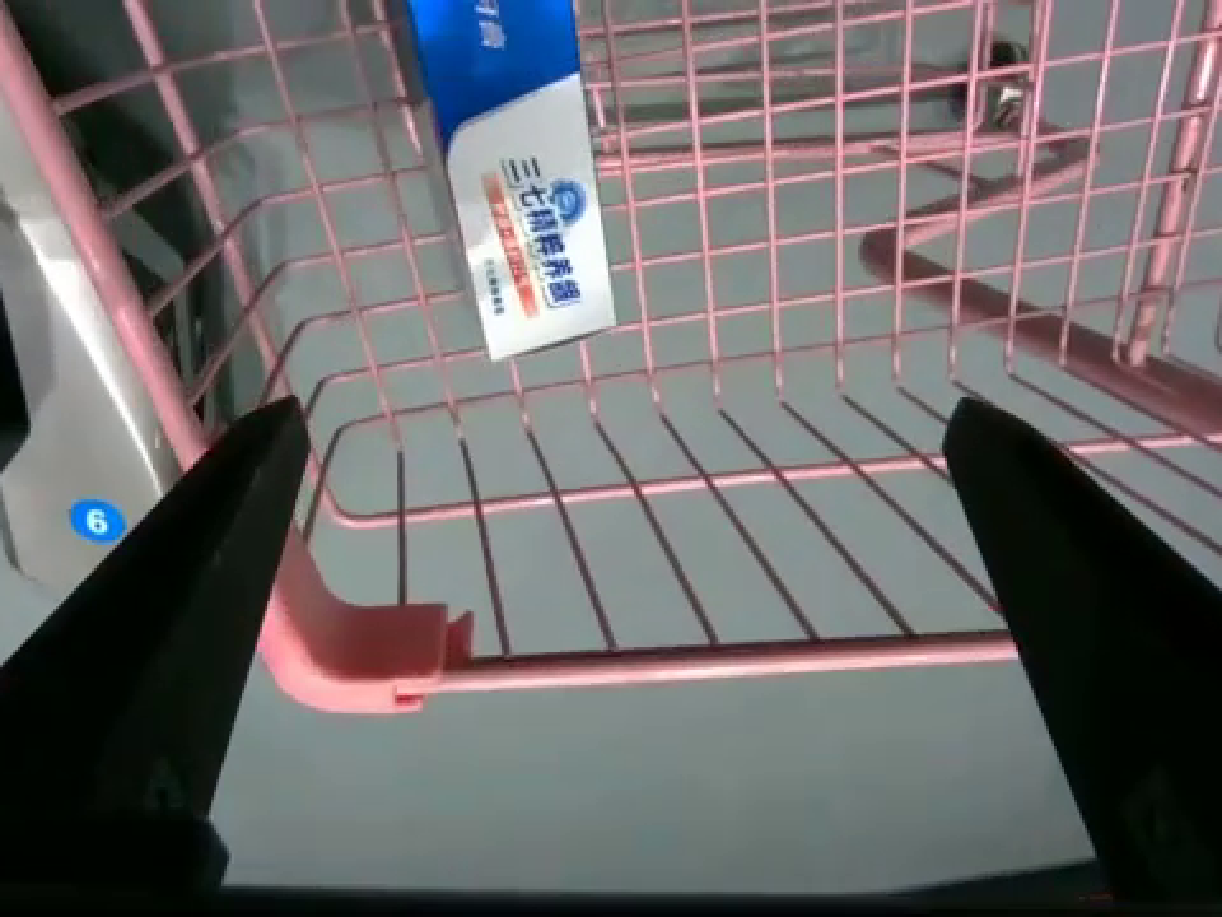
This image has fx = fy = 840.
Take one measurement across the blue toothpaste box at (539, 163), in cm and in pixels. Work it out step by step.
Real size ≈ 3.8 cm
Endpoints: (448, 180), (590, 154)
Size in pixels = √((590 − 448)² + (180 − 154)²) = 144 px
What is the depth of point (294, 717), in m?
1.21
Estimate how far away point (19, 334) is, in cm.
68.2
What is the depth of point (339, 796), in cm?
132.9
